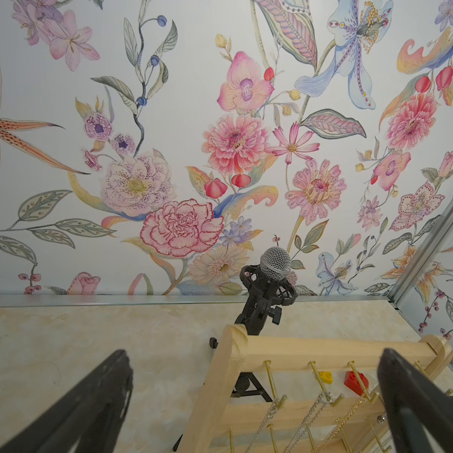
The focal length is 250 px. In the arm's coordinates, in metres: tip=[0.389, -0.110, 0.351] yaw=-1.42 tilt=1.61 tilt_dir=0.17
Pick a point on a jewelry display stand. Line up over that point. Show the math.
Jewelry display stand: at (245, 354)
Where the gripper would land: below the picture
Error right in the picture ≈ 0.015 m
Error up in the picture ≈ 0.059 m
Picture right, in the arm's axes = (cos(yaw), sin(yaw)) = (cos(-1.42), sin(-1.42)) = (0.150, -0.989)
Picture up, in the arm's axes = (-sin(yaw), cos(yaw)) = (0.989, 0.150)
Move = error right · picture right + error up · picture up = 0.015 · (0.150, -0.989) + 0.059 · (0.989, 0.150) = (0.061, -0.006) m
New position = tip + move = (0.389, -0.110) + (0.061, -0.006) = (0.450, -0.116) m
Length of the move = √(0.061² + (-0.006)²) = 0.061 m
Lined up before moving (within 0.02 m)? 0.061 ≥ 0.02, so no
